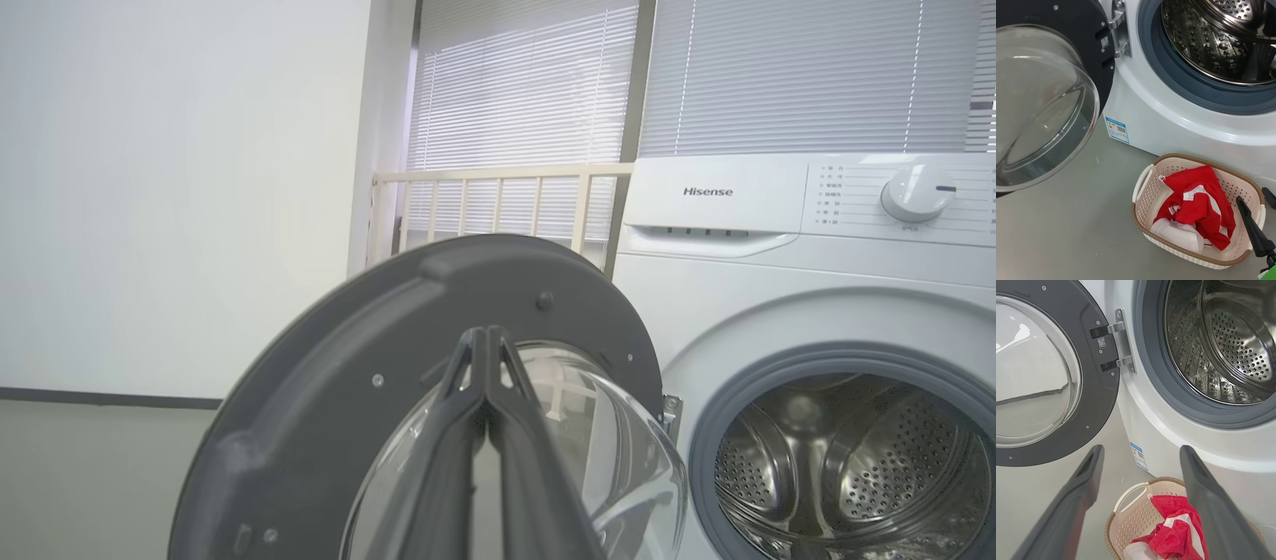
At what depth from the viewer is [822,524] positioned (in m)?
0.42

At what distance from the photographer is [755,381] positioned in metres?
0.43

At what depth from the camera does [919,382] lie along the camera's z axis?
34.5 cm

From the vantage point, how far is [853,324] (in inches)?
14.95

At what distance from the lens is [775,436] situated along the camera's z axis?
17.76 inches

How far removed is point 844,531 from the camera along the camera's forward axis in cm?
40.7

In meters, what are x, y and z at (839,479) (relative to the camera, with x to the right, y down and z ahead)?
(0.402, 0.248, 0.425)

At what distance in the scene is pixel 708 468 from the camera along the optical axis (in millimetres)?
455

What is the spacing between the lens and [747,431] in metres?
0.46

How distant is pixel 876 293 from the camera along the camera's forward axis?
37.0cm

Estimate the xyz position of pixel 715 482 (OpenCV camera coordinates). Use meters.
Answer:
(0.266, 0.261, 0.453)

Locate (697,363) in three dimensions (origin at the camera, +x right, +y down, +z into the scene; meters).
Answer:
(0.246, 0.118, 0.464)
